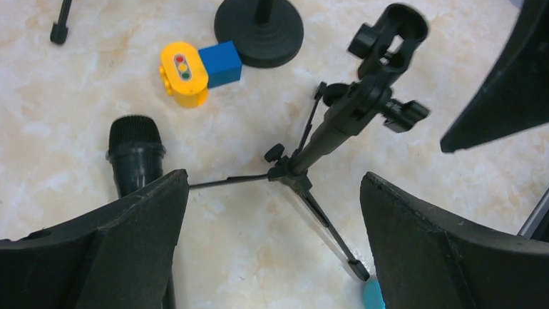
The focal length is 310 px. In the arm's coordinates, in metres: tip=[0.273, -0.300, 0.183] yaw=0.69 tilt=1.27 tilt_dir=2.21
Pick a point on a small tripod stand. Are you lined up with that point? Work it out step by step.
Small tripod stand: at (361, 100)
Going straight down, the gripper lands at: (242, 225)
Offset right in the image ≈ 0.041 m
Offset up in the image ≈ 0.037 m
Image right, in the arm's axes = (cos(yaw), sin(yaw)) = (cos(0.69), sin(0.69)) = (0.771, 0.637)
Image up, in the arm's axes = (-sin(yaw), cos(yaw)) = (-0.637, 0.771)
Move = offset right * image right + offset up * image up = 0.041 * (0.771, 0.637) + 0.037 * (-0.637, 0.771) = (0.008, 0.055) m
New position = tip + move = (0.273, -0.300) + (0.008, 0.055) = (0.281, -0.245) m
Length of the move = sqrt(0.008^2 + 0.055^2) = 0.056 m
Lined up (within 0.02 m)? 0.056 >= 0.02, so no
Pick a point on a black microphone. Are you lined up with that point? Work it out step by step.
Black microphone: at (136, 150)
Going straight down, the gripper lands at: (242, 225)
Offset right in the image ≈ -0.097 m
Offset up in the image ≈ 0.053 m
Image right, in the arm's axes = (cos(yaw), sin(yaw)) = (cos(0.69), sin(0.69)) = (0.771, 0.637)
Image up, in the arm's axes = (-sin(yaw), cos(yaw)) = (-0.637, 0.771)
Move = offset right * image right + offset up * image up = -0.097 * (0.771, 0.637) + 0.053 * (-0.637, 0.771) = (-0.109, -0.021) m
New position = tip + move = (0.273, -0.300) + (-0.109, -0.021) = (0.164, -0.321) m
Length of the move = sqrt((-0.109)^2 + (-0.021)^2) = 0.111 m
Lined up (within 0.02 m)? 0.111 >= 0.02, so no
